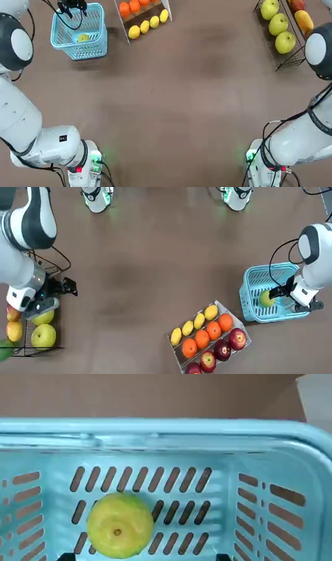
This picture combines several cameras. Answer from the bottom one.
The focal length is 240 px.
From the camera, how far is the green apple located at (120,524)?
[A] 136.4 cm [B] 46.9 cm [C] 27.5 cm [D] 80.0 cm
[C]

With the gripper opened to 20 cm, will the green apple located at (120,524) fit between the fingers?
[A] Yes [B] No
[A]

